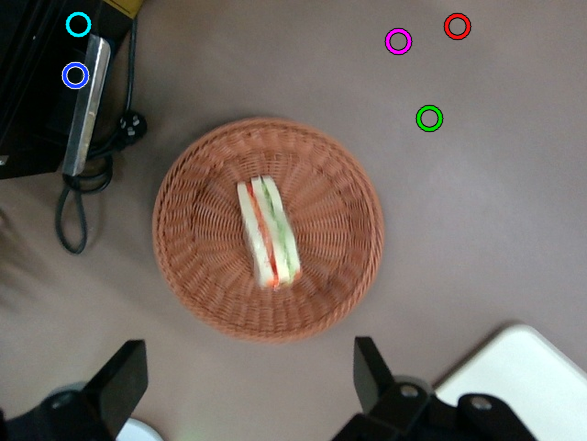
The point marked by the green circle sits 0.456 m from the camera.
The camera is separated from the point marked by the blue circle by 0.393 m.
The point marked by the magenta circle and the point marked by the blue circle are 0.380 m apart.
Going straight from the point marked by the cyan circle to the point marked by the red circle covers 0.425 m.
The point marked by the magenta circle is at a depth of 0.436 m.
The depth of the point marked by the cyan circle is 0.361 m.
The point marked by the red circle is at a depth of 0.429 m.
